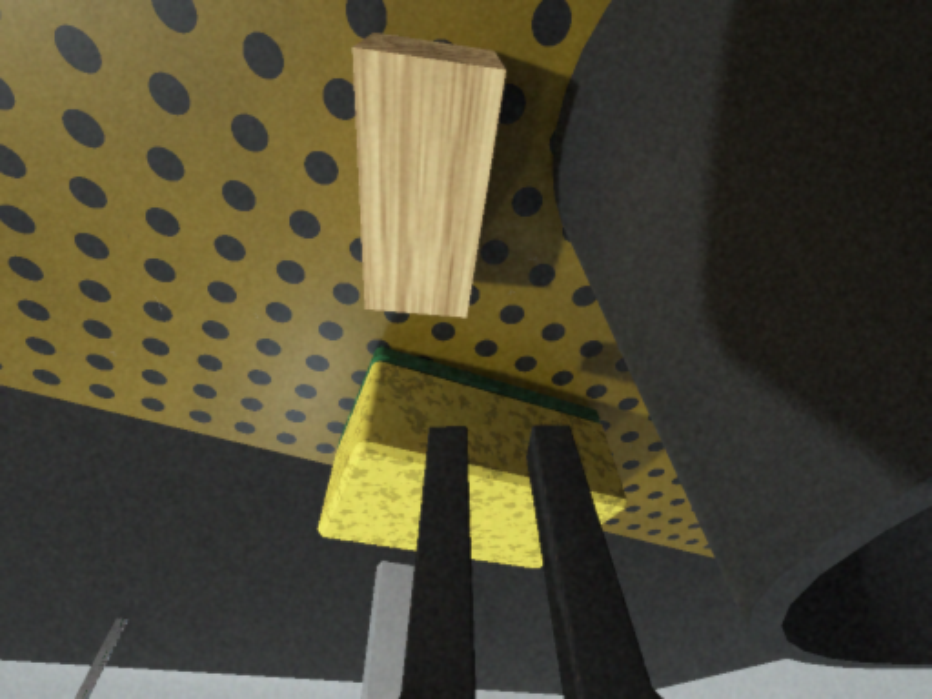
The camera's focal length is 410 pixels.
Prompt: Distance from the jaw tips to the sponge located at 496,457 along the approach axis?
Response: 1.2 cm

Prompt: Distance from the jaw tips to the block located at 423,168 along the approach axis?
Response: 2.2 cm

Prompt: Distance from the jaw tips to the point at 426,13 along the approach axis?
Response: 4.6 cm

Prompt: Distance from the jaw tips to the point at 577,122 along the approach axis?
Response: 3.1 cm

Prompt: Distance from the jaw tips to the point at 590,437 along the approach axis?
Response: 3.1 cm

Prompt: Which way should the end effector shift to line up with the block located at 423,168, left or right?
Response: left

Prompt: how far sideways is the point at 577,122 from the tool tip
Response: right: 1.5 cm

